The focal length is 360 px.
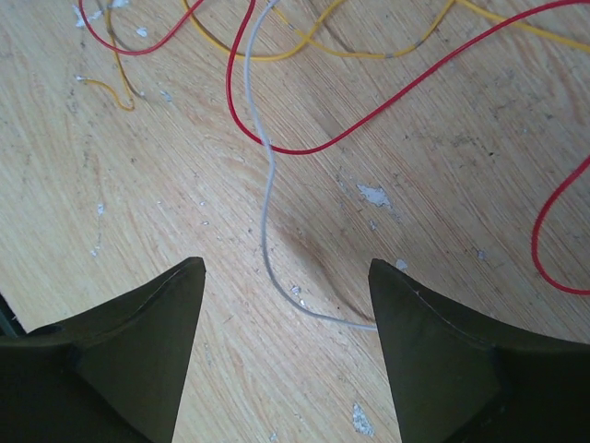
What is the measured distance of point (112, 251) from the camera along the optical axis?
0.223 meters

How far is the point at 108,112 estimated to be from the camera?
0.214 meters

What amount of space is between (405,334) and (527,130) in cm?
10.7

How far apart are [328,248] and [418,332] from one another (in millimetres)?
88

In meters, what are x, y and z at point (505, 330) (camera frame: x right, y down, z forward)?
(0.045, 0.024, 0.079)

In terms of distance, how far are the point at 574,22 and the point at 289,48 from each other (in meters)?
0.120

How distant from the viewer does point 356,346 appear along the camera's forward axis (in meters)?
0.182

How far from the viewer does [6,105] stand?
9.38 inches

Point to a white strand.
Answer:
(264,221)

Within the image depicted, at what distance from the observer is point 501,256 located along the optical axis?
0.159m

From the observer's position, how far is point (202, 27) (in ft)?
0.626

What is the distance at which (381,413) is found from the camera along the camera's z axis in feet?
0.595

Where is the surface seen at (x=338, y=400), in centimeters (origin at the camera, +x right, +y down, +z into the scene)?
(2.0, 9.2, 18.7)

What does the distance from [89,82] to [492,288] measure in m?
0.249

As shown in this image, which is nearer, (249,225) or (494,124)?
(494,124)

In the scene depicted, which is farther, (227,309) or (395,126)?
(227,309)

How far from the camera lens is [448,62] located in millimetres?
158

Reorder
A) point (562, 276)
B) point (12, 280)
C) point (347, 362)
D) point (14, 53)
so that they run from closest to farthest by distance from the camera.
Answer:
point (562, 276) → point (347, 362) → point (14, 53) → point (12, 280)
